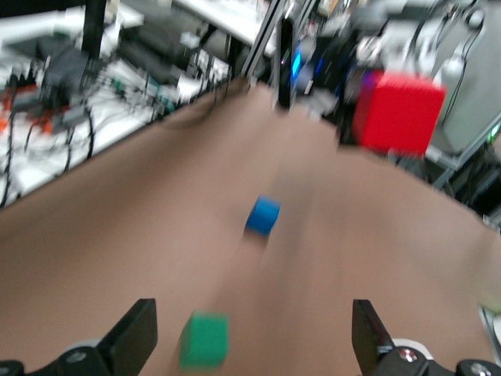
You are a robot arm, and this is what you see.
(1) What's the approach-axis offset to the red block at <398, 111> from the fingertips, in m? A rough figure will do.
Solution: 0.12 meters.
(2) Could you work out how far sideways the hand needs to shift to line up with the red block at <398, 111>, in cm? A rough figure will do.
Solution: Right by 11 centimeters.
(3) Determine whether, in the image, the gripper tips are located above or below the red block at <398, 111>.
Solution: Below.
